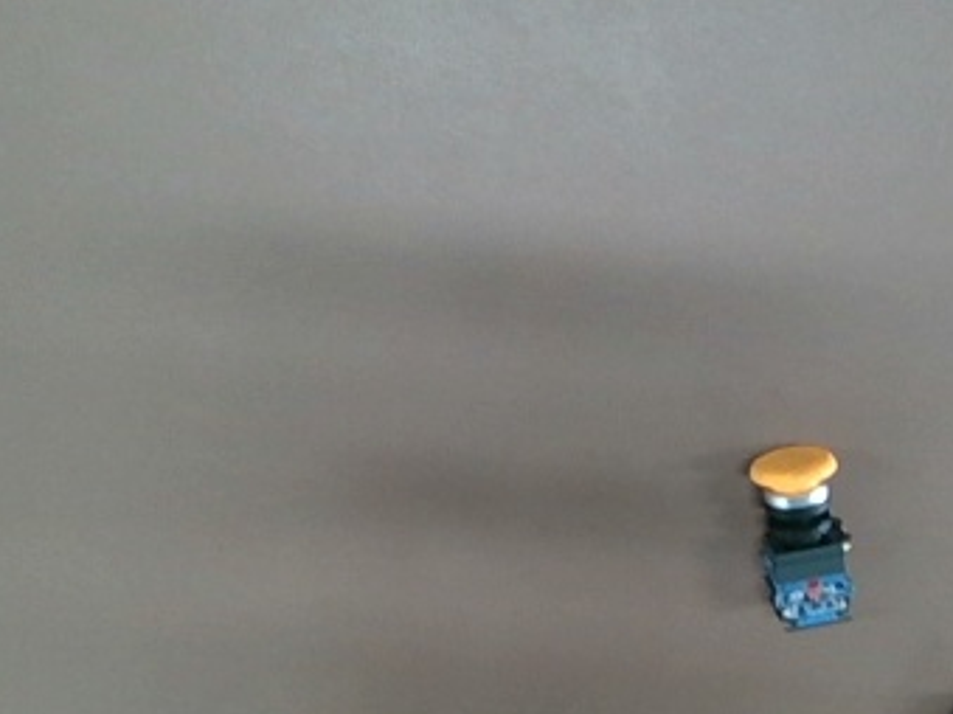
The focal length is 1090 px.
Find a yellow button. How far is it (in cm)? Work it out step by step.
Position in the image: (791, 473)
Opposite edges: (749, 470), (836, 470)
Size in pixels = 836 - 749 = 87 px
Actual size ≈ 3.9 cm
Depth = focal length · actual size / size in pixels = 1090 · 3.9 / 87 = 48.9 cm
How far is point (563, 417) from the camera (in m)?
0.502
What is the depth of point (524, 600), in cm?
52.7
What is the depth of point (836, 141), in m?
0.470
